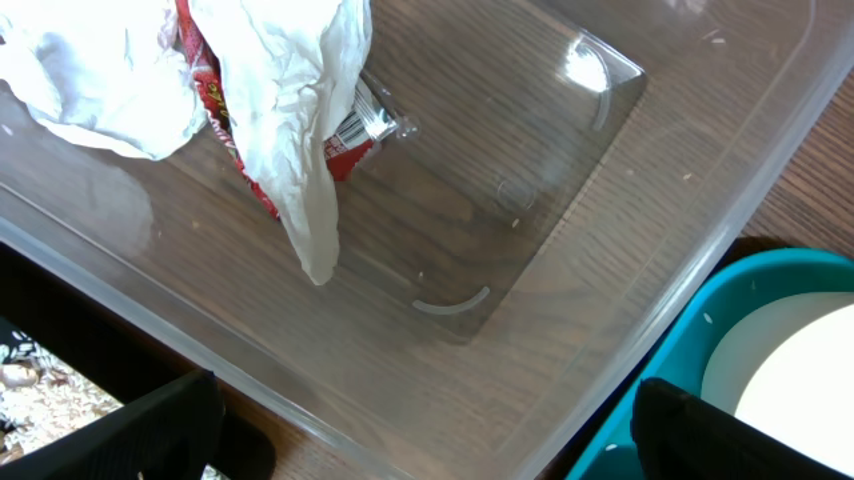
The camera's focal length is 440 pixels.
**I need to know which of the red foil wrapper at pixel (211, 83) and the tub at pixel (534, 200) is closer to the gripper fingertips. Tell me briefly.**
The closer one is the tub.

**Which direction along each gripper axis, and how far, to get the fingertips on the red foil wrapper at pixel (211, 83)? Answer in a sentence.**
It's 3.6 inches left, 2.1 inches up and 4.7 inches forward in the gripper's frame.

